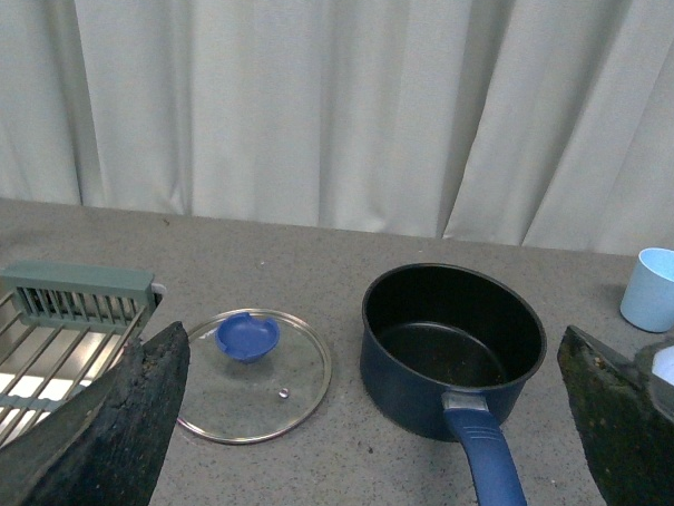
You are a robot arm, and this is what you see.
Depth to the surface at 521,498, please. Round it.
From the viewpoint of this photo, the surface at 521,498 is 28 cm away.
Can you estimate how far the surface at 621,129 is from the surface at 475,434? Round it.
The surface at 621,129 lies at a distance from the surface at 475,434 of about 48 cm.
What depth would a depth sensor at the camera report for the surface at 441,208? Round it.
The range from the camera to the surface at 441,208 is 69 cm.
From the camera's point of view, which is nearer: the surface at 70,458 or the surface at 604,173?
Of the surface at 70,458 and the surface at 604,173, the camera is closer to the surface at 70,458.
